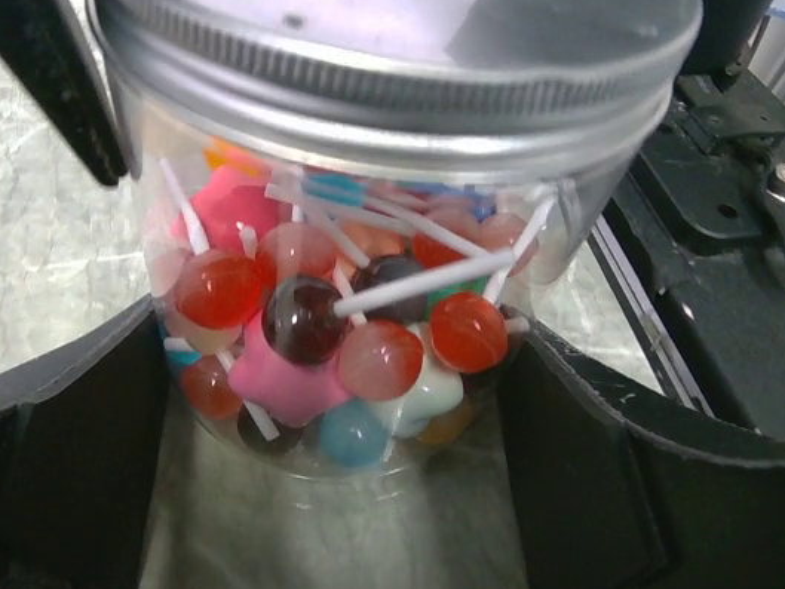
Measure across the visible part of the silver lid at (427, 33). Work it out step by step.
Physical size ≈ 7.4 cm
Endpoints: (98, 33), (695, 33)
Size in the image = 695 − 98 = 597 px
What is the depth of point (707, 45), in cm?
20.1
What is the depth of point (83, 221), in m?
0.177
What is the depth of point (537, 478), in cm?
4.4
